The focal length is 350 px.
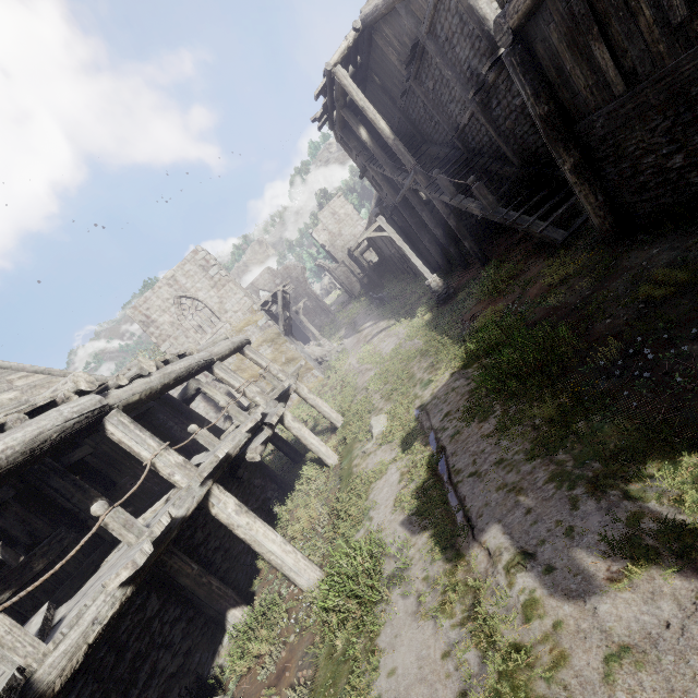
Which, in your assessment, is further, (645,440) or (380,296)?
(380,296)

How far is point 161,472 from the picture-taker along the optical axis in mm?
5957

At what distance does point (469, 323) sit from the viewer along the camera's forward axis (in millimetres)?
11219

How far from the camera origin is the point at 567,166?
24.4ft

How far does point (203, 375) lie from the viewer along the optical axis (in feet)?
71.7

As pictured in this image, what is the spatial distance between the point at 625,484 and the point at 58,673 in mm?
5518

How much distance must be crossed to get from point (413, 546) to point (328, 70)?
17.1m

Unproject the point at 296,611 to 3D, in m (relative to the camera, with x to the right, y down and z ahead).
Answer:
(-0.92, 4.58, 6.09)

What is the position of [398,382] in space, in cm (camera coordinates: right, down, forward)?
(160, 107, 1125)

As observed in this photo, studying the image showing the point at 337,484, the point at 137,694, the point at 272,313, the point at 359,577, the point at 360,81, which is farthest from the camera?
the point at 272,313

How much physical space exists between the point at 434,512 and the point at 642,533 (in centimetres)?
254

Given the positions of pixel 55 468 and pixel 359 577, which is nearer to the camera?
pixel 359 577

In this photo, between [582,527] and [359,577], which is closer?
[582,527]

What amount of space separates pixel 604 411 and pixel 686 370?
37.6 inches

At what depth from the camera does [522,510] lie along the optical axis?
13.0 feet

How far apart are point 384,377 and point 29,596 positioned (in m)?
9.81

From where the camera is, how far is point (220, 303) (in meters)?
21.6

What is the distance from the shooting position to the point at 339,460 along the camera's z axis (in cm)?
1046

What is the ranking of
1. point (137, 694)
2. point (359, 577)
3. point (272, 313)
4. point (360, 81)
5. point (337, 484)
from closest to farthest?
1. point (359, 577)
2. point (137, 694)
3. point (337, 484)
4. point (360, 81)
5. point (272, 313)

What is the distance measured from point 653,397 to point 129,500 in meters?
9.40

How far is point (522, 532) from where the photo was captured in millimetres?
3752

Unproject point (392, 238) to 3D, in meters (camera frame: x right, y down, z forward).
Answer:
(1.92, -4.94, 15.56)

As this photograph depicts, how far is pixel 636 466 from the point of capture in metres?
3.29
